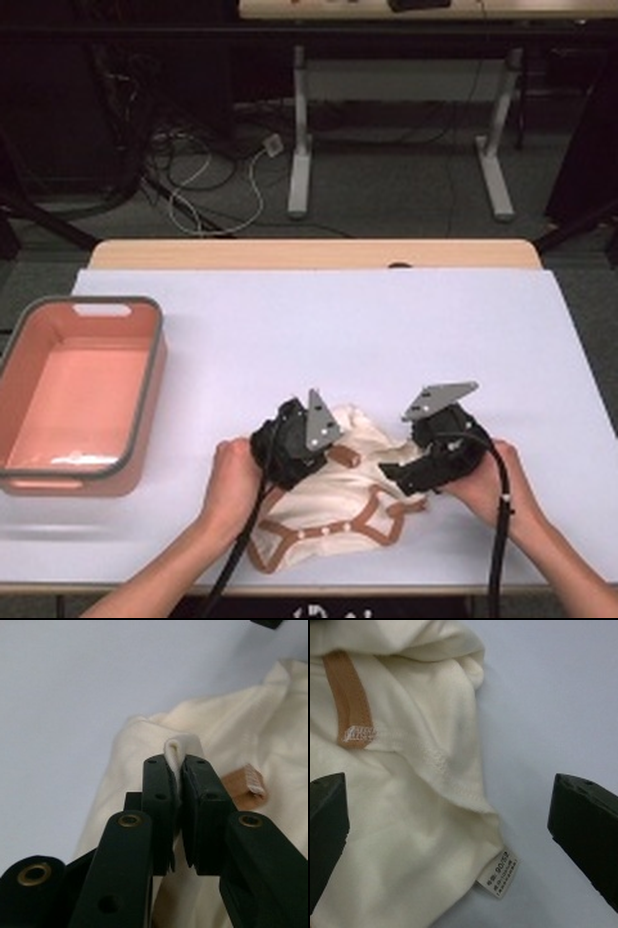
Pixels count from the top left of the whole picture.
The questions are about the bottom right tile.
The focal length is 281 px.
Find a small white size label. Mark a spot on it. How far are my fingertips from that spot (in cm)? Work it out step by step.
Where the fingertips would meet: at (447, 794), depth ≈ 11.2 cm
Small white size label: at (499, 873), depth ≈ 11.9 cm
Ahead = object depth − fingertip depth = 11.9 − 11.2 = 0.7 cm
Right of the fingertips ≈ 2.3 cm
Down from the fingertips ≈ 3.4 cm
Distance = √(ahead² + right² + down²) = √(0.7² + 2.3² + 3.4²) = 4.2 cm
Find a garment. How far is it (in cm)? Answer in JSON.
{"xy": [436, 778], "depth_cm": 10.3}
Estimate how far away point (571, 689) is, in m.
0.159
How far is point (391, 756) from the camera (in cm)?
11.5
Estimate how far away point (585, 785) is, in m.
0.083
